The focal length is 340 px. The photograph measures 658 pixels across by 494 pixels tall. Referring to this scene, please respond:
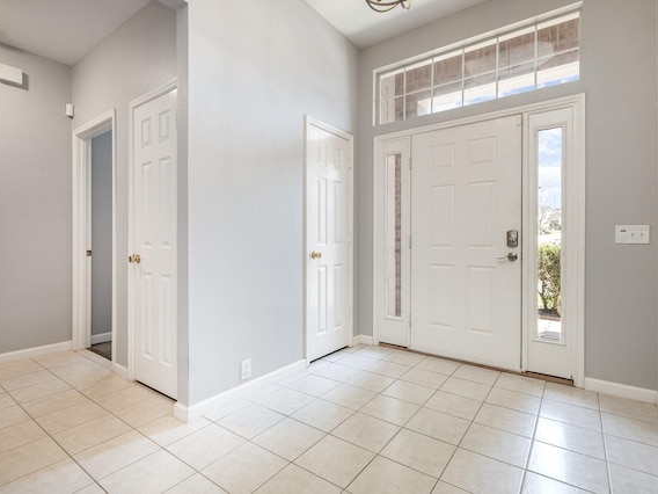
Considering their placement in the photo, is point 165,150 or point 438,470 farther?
point 165,150

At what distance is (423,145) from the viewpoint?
3.26 m

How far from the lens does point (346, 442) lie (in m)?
1.86

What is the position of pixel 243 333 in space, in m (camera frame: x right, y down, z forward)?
(-0.61, 0.61, 2.42)

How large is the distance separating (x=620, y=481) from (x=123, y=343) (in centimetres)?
330

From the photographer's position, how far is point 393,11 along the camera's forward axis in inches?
120

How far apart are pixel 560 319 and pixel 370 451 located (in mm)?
1880

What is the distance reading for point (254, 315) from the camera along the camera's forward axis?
2.49 meters

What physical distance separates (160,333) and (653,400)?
3436 mm

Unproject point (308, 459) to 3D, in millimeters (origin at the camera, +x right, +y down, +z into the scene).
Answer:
(-103, 1069, 1708)

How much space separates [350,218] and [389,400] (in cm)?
181

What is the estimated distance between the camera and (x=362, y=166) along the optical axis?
366cm

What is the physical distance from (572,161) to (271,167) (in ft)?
7.43

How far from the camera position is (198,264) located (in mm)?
2128

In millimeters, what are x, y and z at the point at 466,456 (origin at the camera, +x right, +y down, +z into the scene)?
(700, 1068, 1744)

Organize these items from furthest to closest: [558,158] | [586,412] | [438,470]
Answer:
1. [558,158]
2. [586,412]
3. [438,470]

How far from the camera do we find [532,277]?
2.75 m

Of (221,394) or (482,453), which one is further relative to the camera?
(221,394)

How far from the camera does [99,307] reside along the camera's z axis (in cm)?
376

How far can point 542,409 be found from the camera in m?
2.23

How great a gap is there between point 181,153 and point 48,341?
2792 millimetres

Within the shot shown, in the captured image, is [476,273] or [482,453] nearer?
[482,453]

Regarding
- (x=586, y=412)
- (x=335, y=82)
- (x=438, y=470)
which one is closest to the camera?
(x=438, y=470)
